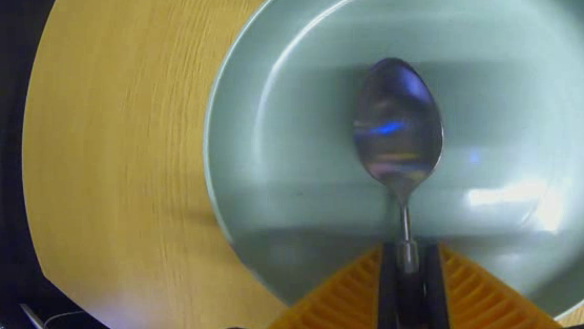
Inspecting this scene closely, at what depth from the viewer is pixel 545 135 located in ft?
0.373

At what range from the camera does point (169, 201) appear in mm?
202

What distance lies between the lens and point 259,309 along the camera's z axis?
0.180 meters

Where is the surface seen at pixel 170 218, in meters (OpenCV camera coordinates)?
(-0.077, 0.039, 0.202)

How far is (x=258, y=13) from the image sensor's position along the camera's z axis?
0.141 metres

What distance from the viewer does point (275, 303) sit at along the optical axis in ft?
0.574

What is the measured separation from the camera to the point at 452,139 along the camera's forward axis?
0.432 feet

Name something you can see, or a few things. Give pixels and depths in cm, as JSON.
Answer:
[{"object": "shiny metal spoon", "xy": [397, 125], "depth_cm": 13.0}]

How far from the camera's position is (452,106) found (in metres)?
0.131

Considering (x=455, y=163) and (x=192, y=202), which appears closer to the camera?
(x=455, y=163)

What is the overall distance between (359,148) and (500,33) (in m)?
0.086

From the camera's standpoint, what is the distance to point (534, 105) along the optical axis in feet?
0.378

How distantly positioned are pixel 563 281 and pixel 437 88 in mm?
114

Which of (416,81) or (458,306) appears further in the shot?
(416,81)

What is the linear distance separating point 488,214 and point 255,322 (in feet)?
0.474

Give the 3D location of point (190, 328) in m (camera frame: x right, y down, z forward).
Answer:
(-0.081, 0.128, 0.205)

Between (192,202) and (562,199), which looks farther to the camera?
(192,202)

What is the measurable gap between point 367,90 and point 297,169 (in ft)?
0.169
